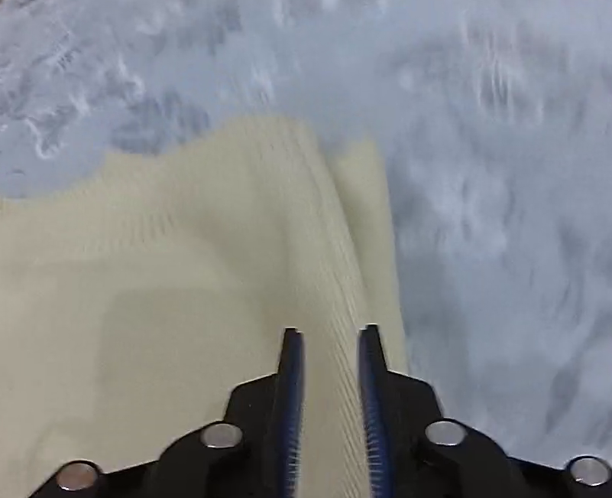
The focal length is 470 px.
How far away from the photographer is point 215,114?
36.4cm

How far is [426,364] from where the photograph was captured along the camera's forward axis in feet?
0.685

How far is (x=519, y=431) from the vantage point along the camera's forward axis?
0.179 m

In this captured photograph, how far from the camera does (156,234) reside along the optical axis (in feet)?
0.825

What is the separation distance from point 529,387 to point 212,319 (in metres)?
0.147

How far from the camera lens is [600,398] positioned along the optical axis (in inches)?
6.86

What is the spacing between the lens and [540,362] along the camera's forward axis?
0.193 meters

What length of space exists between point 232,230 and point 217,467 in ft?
0.534

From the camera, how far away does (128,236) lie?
259 millimetres

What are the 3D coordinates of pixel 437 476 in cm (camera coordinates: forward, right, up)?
(7.1, 2.2, -3.8)

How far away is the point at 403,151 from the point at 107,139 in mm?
262

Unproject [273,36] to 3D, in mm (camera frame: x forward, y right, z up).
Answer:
(418, -32, 201)

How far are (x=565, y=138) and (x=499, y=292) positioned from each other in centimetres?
12.2

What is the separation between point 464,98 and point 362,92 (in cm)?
7.5

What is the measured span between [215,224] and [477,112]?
0.613ft

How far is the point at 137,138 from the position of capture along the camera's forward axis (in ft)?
1.229

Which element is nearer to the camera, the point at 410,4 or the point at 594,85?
the point at 594,85

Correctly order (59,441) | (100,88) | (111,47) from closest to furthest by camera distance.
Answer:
(59,441)
(100,88)
(111,47)

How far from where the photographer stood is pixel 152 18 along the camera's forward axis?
535mm

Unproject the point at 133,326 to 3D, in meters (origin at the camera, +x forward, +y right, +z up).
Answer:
(0.220, -0.085, -0.038)

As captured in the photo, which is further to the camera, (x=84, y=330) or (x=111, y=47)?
(x=111, y=47)

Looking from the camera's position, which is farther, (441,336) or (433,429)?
(441,336)

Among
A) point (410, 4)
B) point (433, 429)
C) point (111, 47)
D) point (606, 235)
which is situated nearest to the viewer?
point (433, 429)
